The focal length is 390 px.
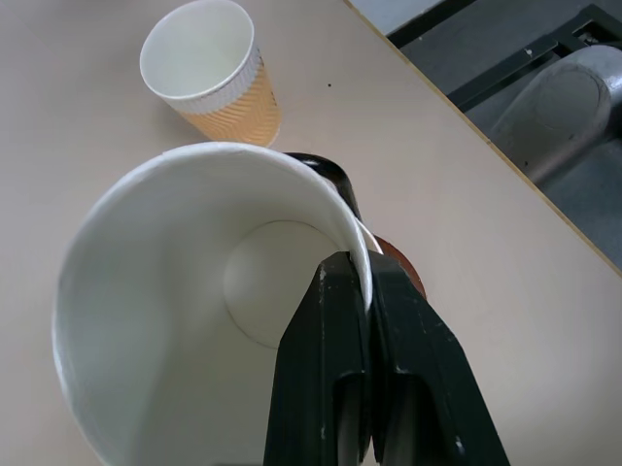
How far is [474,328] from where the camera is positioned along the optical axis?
222 millimetres

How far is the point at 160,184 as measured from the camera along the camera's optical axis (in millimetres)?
78

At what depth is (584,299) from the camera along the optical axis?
0.22 metres

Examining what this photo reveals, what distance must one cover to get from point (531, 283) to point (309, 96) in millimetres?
202

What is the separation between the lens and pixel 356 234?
2.87 inches

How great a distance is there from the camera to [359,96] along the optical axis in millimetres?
287

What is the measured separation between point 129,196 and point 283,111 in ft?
0.78

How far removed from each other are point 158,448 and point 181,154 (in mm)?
68

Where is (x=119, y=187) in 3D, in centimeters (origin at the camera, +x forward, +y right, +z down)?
(7.6, -3.8, -0.9)

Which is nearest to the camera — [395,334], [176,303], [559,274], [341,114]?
[395,334]

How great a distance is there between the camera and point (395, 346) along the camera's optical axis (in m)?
0.06

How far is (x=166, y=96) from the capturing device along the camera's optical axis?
0.21m

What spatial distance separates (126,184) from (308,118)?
231mm

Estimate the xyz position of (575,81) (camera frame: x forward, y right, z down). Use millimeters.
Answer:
(347, 242, -141)

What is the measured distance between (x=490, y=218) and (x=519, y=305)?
0.06m

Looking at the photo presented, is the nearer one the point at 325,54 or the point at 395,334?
the point at 395,334

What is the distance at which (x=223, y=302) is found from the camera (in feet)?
0.50

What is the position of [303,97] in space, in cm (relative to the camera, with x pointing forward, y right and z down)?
(29.7, -0.6, -10.6)

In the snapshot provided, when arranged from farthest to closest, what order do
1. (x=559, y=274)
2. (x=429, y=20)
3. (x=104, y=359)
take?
(x=429, y=20) > (x=559, y=274) > (x=104, y=359)

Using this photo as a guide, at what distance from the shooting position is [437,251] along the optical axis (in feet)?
0.79

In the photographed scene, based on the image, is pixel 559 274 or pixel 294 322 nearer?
pixel 294 322

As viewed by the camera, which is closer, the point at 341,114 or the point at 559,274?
the point at 559,274

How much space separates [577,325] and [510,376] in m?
0.05
